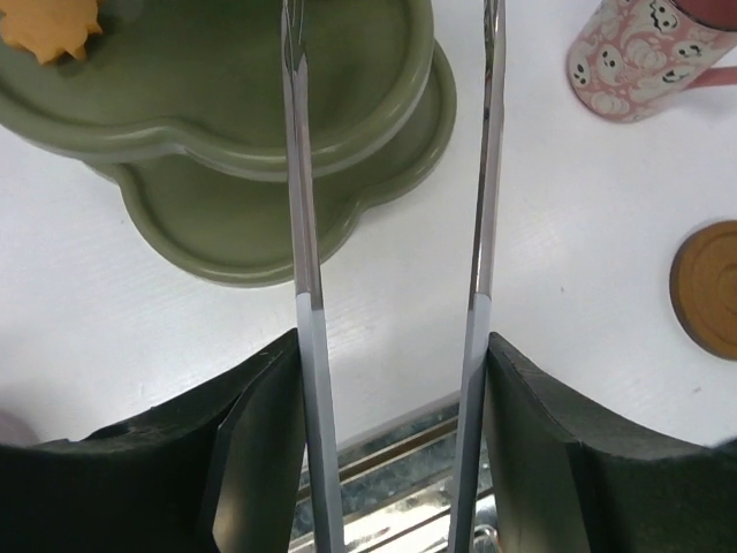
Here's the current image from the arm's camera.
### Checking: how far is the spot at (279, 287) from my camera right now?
Approximately 14 inches.

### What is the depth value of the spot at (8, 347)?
Approximately 13 inches.

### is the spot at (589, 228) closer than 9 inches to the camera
No.

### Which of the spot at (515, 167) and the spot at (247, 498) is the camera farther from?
The spot at (515, 167).

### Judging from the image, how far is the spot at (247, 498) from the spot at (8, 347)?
Approximately 13 inches.

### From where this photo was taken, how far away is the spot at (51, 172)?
Approximately 14 inches.

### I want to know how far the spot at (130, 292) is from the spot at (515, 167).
Approximately 11 inches.

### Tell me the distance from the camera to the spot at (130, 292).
Approximately 14 inches.

